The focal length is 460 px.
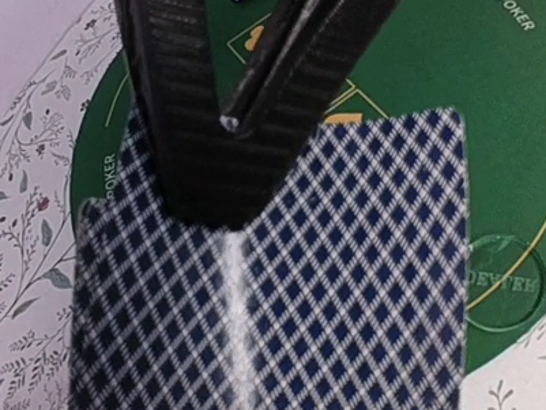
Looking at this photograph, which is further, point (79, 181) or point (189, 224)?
point (79, 181)

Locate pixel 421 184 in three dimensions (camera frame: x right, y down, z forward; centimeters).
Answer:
(2.4, -0.3, 7.3)

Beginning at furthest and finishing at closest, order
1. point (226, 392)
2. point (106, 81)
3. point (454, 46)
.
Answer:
point (106, 81)
point (454, 46)
point (226, 392)

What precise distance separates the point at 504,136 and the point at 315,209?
10.92 inches

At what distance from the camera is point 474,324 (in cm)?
25.8

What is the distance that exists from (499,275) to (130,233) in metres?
0.255

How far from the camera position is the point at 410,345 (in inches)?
2.57

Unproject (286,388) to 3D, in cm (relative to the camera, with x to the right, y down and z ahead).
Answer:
(0.2, 2.7, 6.4)

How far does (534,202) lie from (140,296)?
0.281 m

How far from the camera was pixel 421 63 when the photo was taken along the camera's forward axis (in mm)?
345

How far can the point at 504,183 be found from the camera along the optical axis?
0.938 feet

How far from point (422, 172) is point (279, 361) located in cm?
3.7

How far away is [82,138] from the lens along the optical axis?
0.438 m

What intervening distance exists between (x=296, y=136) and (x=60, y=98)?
1.604ft

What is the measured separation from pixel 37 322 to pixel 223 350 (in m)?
0.372

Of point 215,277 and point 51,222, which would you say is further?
point 51,222

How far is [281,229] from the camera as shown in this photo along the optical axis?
73mm

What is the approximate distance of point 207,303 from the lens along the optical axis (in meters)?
0.068

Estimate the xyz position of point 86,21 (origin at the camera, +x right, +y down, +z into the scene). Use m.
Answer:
(-0.245, -0.236, 0.539)

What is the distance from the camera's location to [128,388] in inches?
2.48

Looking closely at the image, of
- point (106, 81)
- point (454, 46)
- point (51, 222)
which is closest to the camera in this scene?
point (454, 46)

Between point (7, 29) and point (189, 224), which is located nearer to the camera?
point (189, 224)

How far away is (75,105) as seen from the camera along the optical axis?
46.8 cm
